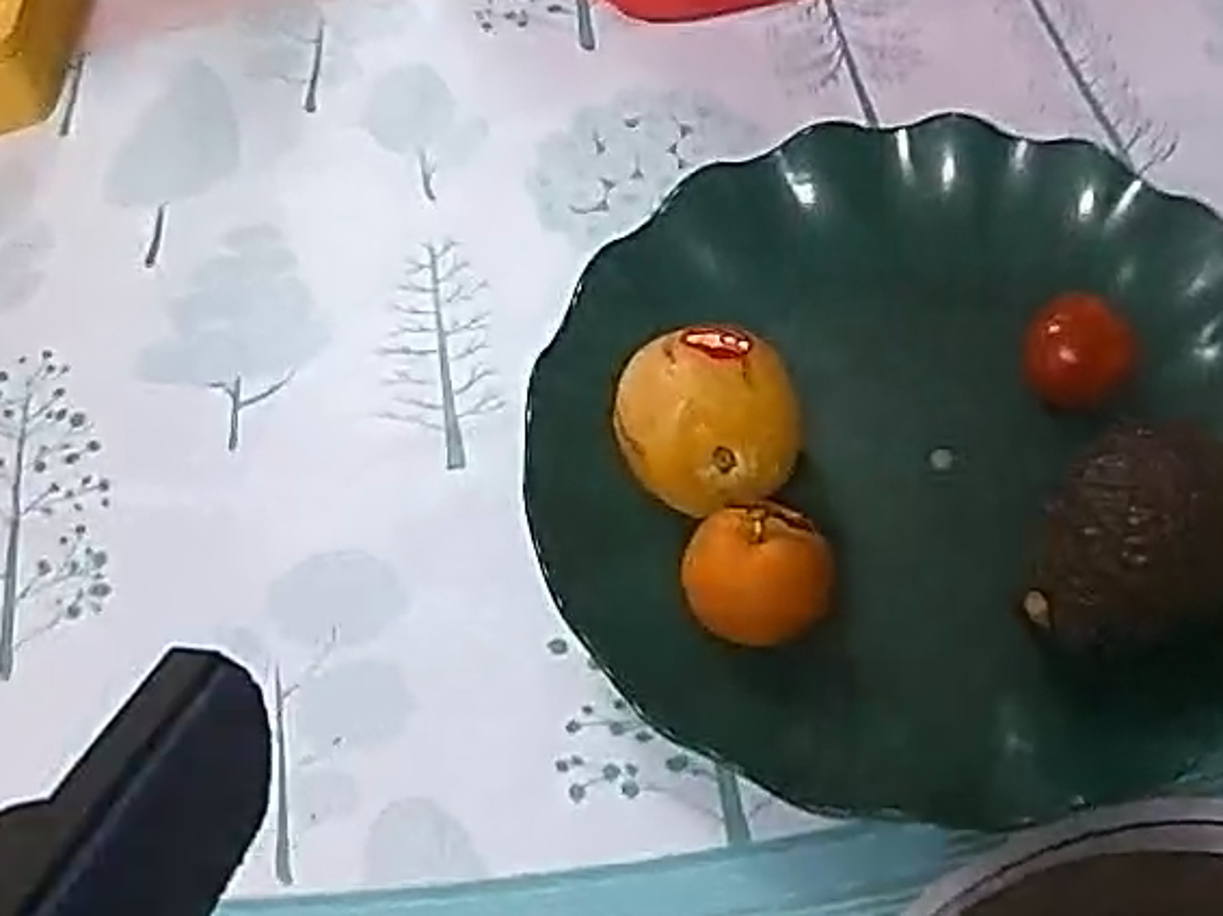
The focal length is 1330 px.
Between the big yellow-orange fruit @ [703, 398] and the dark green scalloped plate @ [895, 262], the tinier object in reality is the big yellow-orange fruit.
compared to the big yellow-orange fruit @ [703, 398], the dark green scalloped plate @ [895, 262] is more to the right in this shot.
